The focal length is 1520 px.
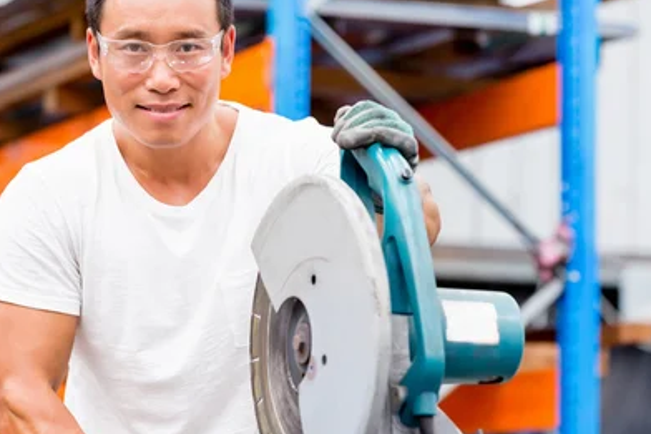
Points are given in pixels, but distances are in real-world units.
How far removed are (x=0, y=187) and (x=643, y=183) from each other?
7.33m

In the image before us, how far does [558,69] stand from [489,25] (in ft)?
1.15

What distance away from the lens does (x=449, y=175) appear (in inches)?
455

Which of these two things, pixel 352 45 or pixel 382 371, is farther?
pixel 352 45

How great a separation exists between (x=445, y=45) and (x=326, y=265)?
12.7ft

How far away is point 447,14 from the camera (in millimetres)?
5323

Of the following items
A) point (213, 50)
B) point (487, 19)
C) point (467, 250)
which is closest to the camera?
point (213, 50)

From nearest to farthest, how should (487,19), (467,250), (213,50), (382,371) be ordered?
(382,371) → (213,50) → (487,19) → (467,250)

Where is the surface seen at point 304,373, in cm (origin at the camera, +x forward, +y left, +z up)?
(208, 3, -21)

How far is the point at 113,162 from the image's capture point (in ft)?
8.82

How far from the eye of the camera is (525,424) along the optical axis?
18.2 feet

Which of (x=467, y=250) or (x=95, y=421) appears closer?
(x=95, y=421)

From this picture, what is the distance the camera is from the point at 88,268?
8.54 feet

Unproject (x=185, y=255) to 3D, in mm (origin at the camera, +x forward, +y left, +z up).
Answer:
(2608, 241, -66)

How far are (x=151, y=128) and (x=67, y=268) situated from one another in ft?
0.96

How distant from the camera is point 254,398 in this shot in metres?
2.28

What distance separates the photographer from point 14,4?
5449 mm

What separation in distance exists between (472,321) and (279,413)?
35 cm

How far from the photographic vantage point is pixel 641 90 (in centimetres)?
1239

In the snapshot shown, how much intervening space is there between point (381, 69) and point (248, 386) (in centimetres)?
357

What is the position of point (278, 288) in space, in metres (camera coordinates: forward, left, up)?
(2.15, 0.07, -0.10)

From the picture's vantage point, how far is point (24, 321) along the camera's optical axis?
2.54m

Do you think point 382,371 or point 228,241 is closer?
point 382,371
